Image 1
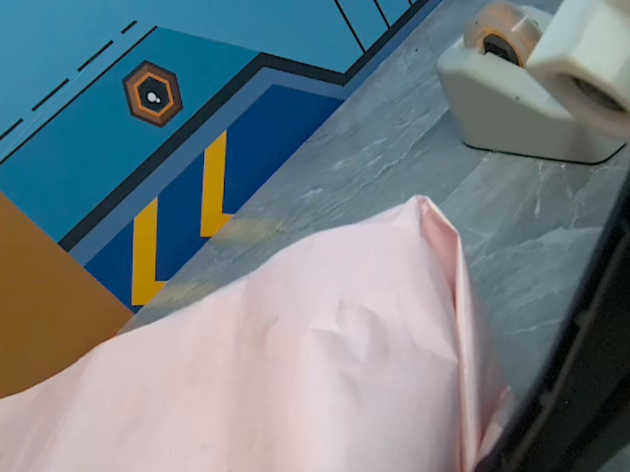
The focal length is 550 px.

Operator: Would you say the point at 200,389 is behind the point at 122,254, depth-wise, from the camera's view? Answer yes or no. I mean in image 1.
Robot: No
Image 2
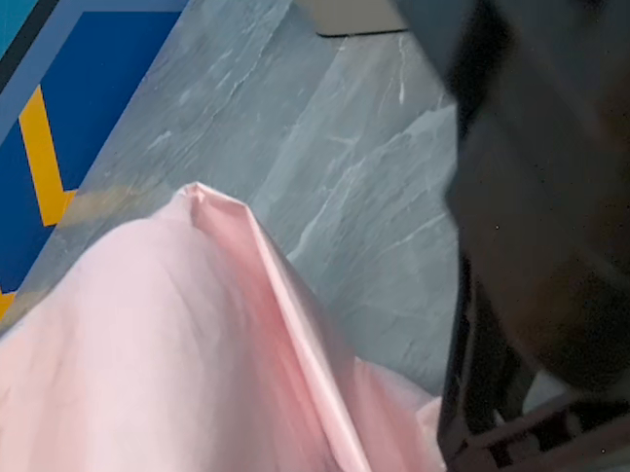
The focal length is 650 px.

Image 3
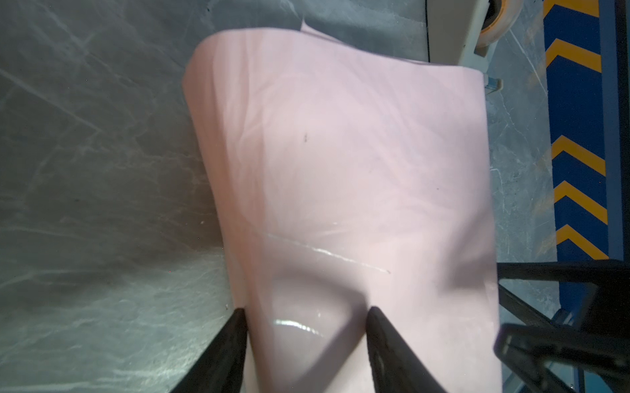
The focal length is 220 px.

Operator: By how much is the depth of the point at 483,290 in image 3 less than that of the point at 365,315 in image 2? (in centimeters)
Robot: 8.3
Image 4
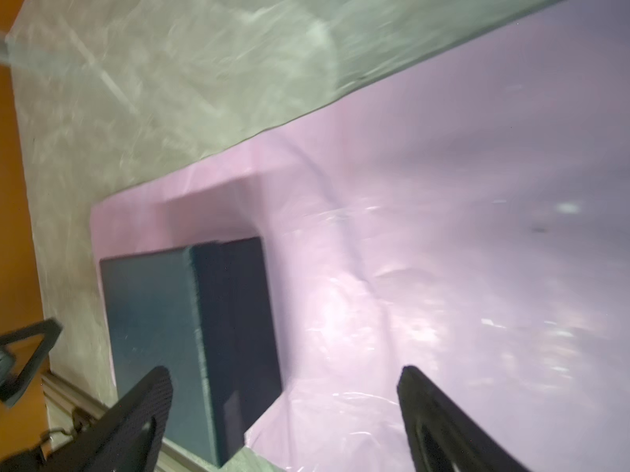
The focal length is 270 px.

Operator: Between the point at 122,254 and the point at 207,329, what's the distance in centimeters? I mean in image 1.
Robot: 33.6
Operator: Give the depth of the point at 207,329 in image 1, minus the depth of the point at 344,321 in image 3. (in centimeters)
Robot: 9.4
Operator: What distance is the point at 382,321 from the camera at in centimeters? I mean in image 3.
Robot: 8.4
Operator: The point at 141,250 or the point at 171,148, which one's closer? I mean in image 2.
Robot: point at 141,250
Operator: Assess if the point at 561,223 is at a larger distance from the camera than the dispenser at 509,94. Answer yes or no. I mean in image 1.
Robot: No
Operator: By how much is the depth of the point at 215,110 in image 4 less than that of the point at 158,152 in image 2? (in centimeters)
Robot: 19.4
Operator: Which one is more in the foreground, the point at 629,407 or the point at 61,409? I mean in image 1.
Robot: point at 629,407
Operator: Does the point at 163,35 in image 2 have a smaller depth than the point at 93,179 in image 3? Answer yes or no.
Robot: No
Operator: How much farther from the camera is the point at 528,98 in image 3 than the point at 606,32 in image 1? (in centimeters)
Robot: 25.5
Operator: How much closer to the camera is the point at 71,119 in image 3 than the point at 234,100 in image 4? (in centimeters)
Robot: 11.8
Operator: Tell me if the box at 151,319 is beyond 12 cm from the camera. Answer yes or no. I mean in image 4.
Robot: Yes
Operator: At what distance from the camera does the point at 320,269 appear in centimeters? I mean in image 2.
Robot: 24.6
